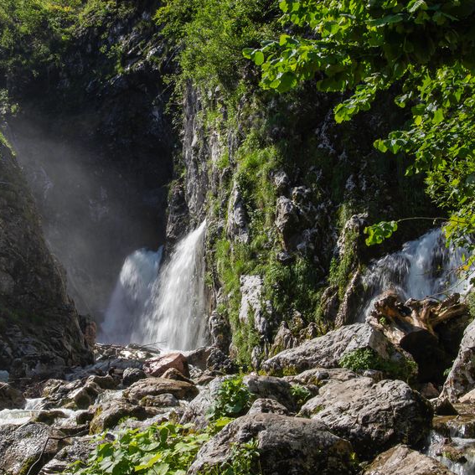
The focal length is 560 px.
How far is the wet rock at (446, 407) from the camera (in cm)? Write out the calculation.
Edges: (430, 401), (458, 413)
True size ≈ 43.4 cm
Apparent size = √((458 − 430)² + (413 − 401)²) = 30 px
Distance = focal length × true size / apparent size = 560 × 43.4 / 30 = 810.1 cm
